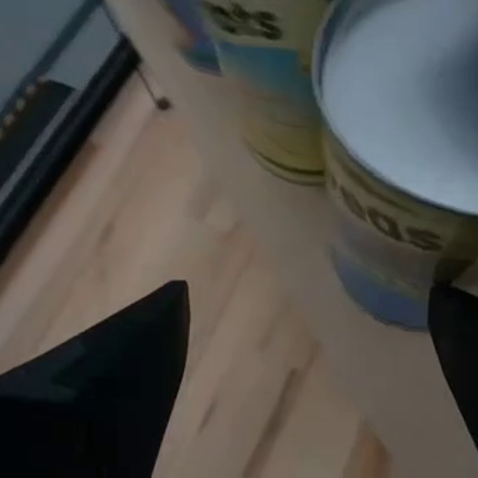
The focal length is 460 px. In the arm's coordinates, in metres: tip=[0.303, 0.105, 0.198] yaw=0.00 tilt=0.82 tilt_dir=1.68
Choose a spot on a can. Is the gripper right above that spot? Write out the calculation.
Can: at (265, 6)
Going straight down, the gripper lands at: (327, 357)
Error right in the image ≈ -0.010 m
Error up in the image ≈ 0.066 m
Image right, in the arm's axes = (cos(yaw), sin(yaw)) = (cos(0.00), sin(0.00)) = (1.000, 0.000)
Image up, in the arm's axes = (-sin(yaw), cos(yaw)) = (0.000, 1.000)
Move = error right × image right + error up × image up = -0.010 × (1.000, 0.000) + 0.066 × (0.000, 1.000) = (-0.010, 0.066) m
New position = tip + move = (0.303, 0.105) + (-0.010, 0.066) = (0.293, 0.171) m
Distance to move = √((-0.010)² + 0.066²) = 0.067 m
Lined up (within 0.02 m)? 0.067 ≥ 0.02, so no
